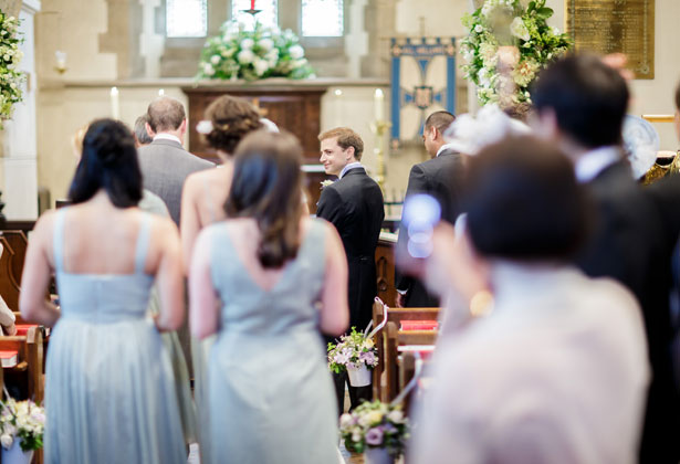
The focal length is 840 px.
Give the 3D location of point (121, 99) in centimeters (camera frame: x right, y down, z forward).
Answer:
(-313, -189, 1208)

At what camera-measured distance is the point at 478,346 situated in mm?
1213

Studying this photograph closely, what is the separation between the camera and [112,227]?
8.20 feet

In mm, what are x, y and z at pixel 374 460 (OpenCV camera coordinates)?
(124, 824, 3045)

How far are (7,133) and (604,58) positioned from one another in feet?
31.9

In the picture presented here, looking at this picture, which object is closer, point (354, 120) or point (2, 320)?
point (2, 320)

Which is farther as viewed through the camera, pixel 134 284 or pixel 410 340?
pixel 410 340

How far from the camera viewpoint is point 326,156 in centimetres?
470

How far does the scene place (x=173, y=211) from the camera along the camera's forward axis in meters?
3.71

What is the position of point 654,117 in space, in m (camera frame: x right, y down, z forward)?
(1.42, -0.52, 3.82)

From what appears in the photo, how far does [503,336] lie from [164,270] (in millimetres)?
1493

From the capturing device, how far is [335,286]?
2.34m

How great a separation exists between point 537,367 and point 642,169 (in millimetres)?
1454

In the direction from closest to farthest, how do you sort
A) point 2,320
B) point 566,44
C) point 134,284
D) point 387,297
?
point 134,284 → point 2,320 → point 566,44 → point 387,297

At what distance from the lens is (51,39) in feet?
39.7

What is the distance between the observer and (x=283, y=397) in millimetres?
2336

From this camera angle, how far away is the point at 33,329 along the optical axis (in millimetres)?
3344

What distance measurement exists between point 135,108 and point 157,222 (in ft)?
33.0

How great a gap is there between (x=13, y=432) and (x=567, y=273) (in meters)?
2.39

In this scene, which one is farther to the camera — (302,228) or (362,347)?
(362,347)

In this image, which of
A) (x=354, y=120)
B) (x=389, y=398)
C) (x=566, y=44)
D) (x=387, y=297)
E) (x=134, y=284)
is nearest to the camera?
(x=134, y=284)

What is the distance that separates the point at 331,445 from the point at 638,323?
1.25 metres

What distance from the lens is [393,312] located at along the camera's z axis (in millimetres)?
3781
